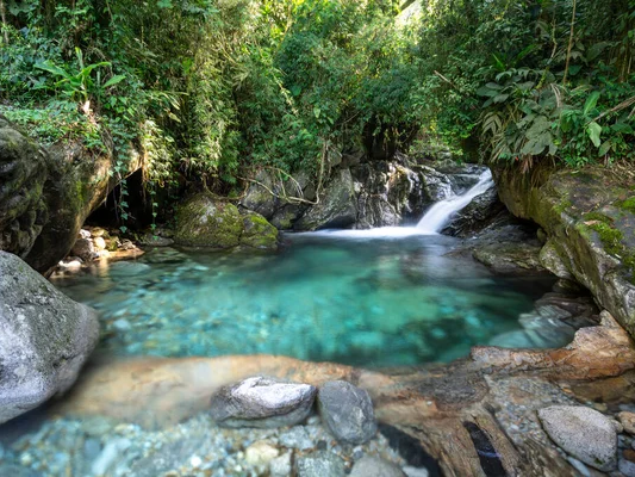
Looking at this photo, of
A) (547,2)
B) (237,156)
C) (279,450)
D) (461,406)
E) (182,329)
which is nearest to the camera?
(279,450)

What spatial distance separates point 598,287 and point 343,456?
363cm

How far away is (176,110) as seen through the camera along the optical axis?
674 cm

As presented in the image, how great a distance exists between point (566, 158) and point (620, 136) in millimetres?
596

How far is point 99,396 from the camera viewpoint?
2.60m

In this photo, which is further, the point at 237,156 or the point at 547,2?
the point at 237,156

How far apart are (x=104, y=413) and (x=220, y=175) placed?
21.2 feet

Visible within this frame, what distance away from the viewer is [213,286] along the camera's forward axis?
5128mm

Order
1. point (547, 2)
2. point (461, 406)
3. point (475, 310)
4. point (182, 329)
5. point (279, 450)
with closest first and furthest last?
point (279, 450) < point (461, 406) < point (182, 329) < point (475, 310) < point (547, 2)

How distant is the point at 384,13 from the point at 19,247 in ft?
31.2

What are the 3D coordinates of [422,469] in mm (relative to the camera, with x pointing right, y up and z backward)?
(641, -1415, -2124)

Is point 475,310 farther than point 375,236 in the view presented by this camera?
No

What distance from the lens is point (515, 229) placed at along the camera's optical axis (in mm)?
7183

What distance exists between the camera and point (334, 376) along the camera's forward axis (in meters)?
3.04

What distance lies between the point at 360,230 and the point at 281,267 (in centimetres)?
401

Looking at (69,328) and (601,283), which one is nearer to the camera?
(69,328)

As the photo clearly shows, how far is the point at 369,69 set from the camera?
880 centimetres

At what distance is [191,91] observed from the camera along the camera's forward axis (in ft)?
21.8

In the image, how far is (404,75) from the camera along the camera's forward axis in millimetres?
8120

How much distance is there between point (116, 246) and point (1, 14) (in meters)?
3.71

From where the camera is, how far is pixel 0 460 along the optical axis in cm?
202

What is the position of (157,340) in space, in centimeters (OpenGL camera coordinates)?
(-166, -106, -352)

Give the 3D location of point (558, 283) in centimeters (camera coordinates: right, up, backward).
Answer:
(356, -66, -518)
